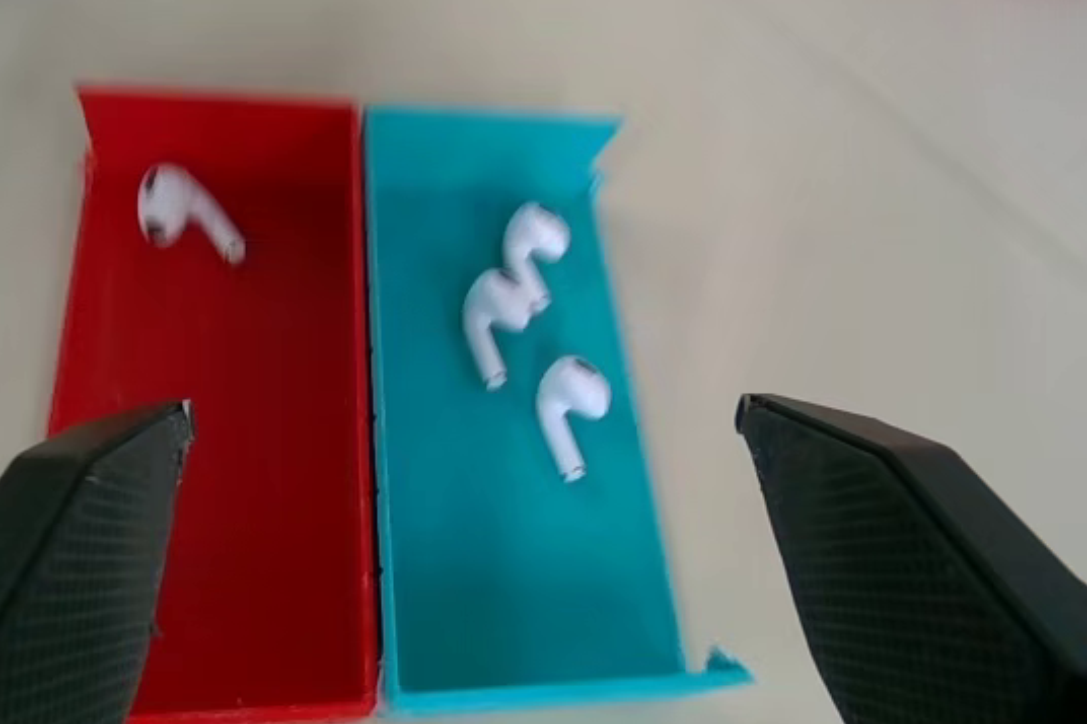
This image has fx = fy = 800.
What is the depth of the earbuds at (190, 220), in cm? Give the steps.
Actual span ~ 2.0 cm
Edges: (164, 247), (214, 196)
Span in the image = sqrt((214 - 164)**2 + (247 - 196)**2) = 71 px
Distance from the camera = focal length * actual span / span in the image = 800 * 2.0 / 71 = 22.5 cm
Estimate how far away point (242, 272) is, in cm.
23.1
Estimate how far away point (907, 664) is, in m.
0.07
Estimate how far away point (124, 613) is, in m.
0.08
